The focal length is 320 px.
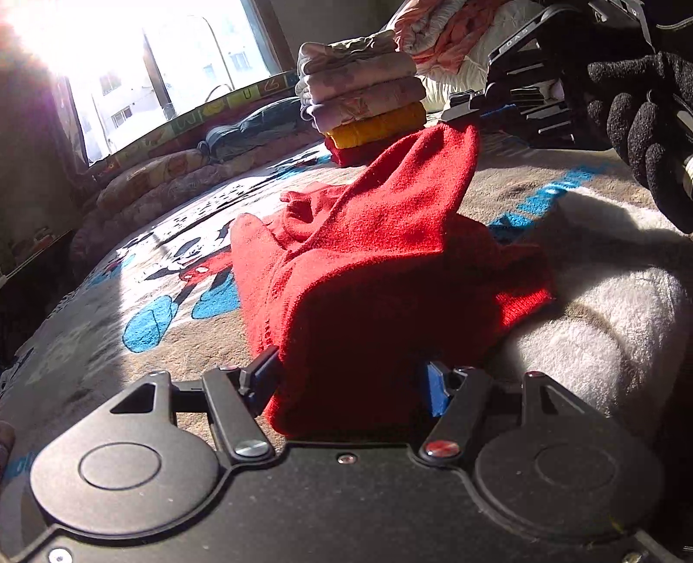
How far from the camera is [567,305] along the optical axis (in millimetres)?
159

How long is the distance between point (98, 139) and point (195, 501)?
2045 millimetres

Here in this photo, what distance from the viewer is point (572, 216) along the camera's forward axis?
8.91 inches

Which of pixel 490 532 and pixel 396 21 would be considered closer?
pixel 490 532

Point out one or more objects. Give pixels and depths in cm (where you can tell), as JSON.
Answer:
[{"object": "red knit", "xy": [373, 277]}, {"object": "printed blanket", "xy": [130, 299], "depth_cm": 41.3}, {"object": "window", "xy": [182, 74]}]

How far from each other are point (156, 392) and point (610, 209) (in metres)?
0.332

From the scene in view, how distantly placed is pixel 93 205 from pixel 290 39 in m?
1.483

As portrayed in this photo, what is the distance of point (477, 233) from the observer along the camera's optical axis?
0.599 ft

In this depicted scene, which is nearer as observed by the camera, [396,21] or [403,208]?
[403,208]

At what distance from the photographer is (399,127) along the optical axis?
22.43 inches

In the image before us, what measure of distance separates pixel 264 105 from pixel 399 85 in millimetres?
1354

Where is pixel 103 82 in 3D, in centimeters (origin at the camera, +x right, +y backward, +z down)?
(-143.1, -120.9, -115.0)

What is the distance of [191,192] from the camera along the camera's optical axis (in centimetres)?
119.6

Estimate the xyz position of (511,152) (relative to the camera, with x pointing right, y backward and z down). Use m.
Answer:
(0.238, -0.404, -0.184)

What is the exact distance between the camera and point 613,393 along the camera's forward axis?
0.357 feet

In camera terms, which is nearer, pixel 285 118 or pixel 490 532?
pixel 490 532

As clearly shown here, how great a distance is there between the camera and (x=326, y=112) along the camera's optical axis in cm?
52.3

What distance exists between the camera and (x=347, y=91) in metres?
0.525
